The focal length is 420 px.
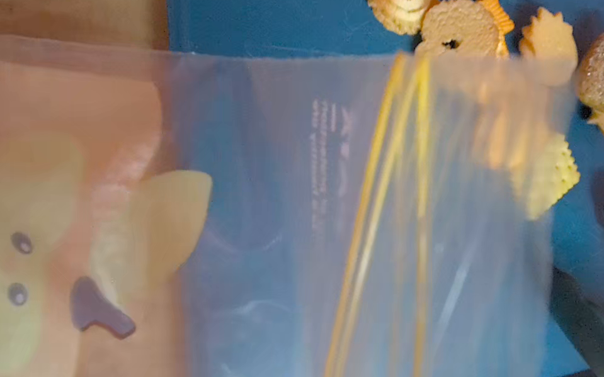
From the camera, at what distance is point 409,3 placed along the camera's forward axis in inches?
8.84

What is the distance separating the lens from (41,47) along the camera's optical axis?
0.177 m

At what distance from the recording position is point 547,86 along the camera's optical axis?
0.837 feet

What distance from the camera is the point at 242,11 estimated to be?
0.668 feet

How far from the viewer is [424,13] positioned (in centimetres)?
22.8

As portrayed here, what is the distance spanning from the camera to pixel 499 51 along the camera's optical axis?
0.233 m

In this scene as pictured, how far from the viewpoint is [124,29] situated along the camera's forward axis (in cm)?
19.1

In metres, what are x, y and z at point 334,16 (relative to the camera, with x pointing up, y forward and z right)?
(0.080, 0.218, 0.017)

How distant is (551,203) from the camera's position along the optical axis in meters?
0.250

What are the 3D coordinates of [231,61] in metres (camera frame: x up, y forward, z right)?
(0.053, 0.196, -0.031)

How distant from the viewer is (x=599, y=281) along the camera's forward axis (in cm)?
26.0
